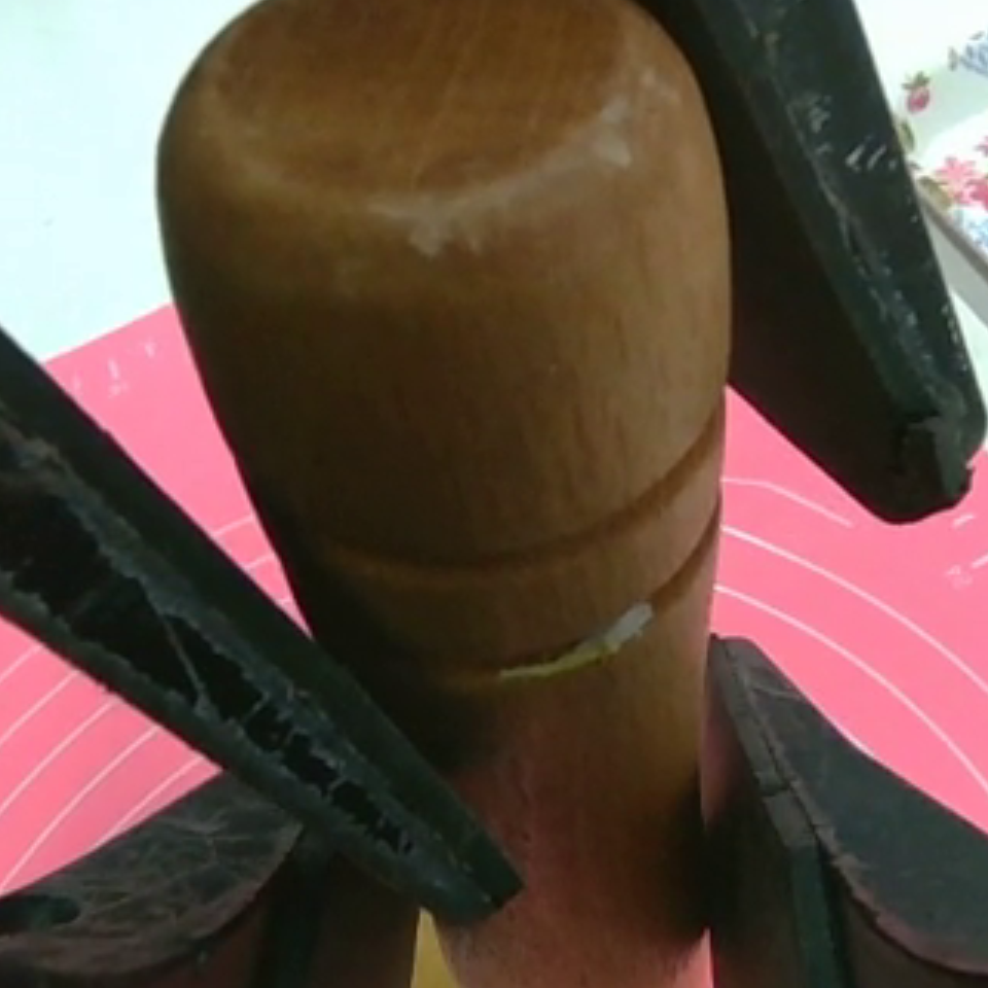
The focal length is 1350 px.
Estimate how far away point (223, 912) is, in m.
0.070
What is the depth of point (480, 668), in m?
0.074
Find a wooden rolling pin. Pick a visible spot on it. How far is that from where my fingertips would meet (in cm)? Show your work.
Where the fingertips would meet: pixel (565, 656), depth ~ 14.9 cm
Wooden rolling pin: pixel (433, 155), depth ~ 5.7 cm
Forward = object depth - fingertip depth = 5.7 - 14.9 = -9.2 cm
Right of the fingertips ~ -0.4 cm
Down from the fingertips ~ -3.3 cm
Total distance = sqrt(forward**2 + right**2 + down**2) = sqrt((-9.2)**2 + (-0.4)**2 + (-3.3)**2) = 9.8 cm
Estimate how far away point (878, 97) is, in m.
0.072
